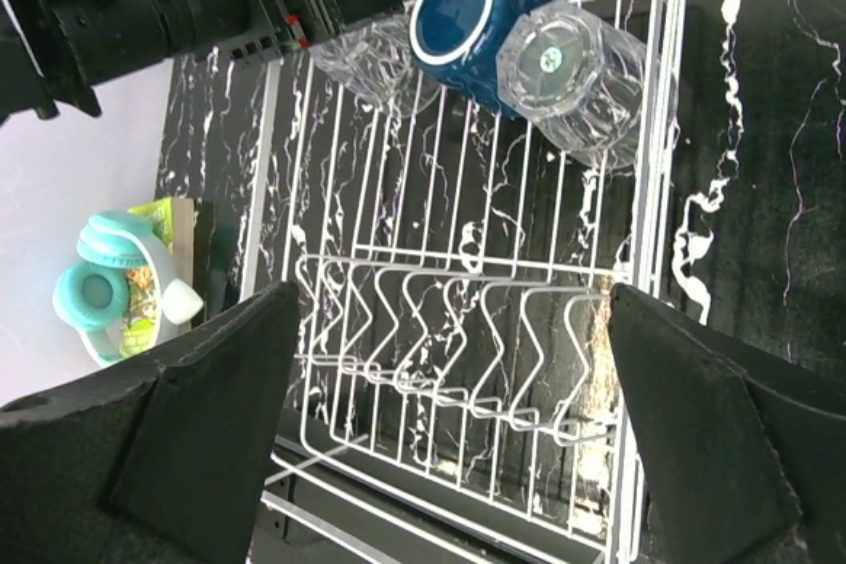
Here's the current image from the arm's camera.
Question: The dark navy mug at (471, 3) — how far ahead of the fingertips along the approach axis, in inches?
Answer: 9.8 in

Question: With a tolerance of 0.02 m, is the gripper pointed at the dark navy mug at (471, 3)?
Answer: no

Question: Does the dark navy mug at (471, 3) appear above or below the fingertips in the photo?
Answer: above

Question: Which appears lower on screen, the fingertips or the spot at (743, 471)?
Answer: the spot at (743, 471)

